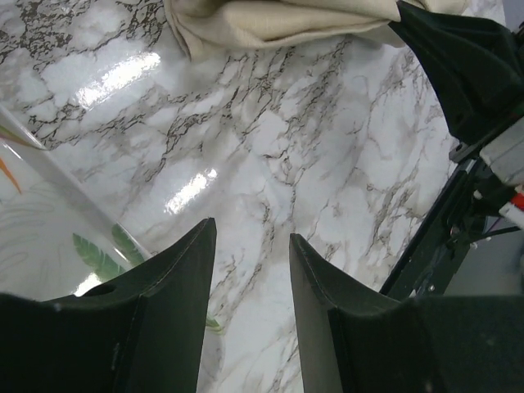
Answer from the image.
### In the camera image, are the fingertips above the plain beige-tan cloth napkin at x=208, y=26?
No.

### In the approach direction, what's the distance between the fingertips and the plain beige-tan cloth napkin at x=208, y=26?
0.146 metres.

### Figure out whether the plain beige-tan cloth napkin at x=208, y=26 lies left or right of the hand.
Left.

